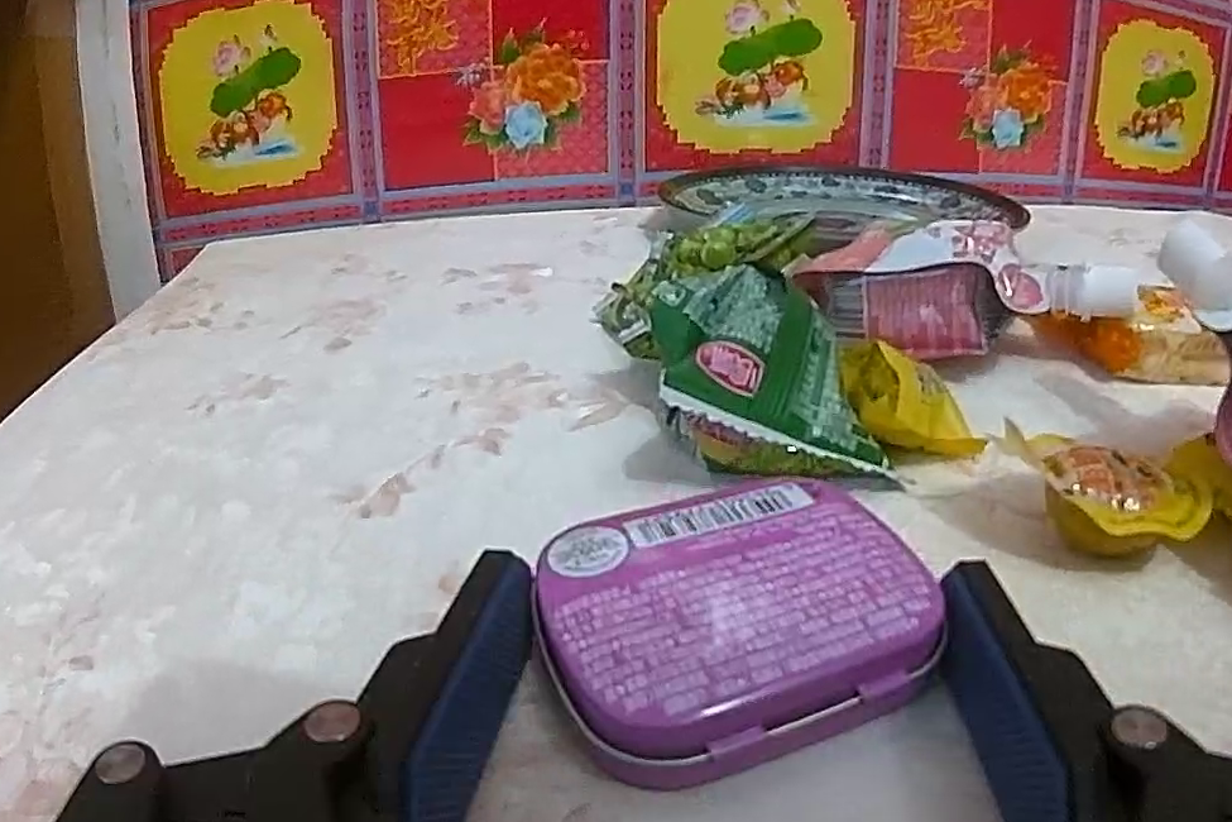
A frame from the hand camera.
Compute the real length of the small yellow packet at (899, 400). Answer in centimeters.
around 3.2 cm
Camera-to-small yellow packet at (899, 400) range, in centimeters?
16.7 cm, roughly.
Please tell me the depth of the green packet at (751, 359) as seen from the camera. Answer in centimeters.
Roughly 15.4 cm from the viewpoint.
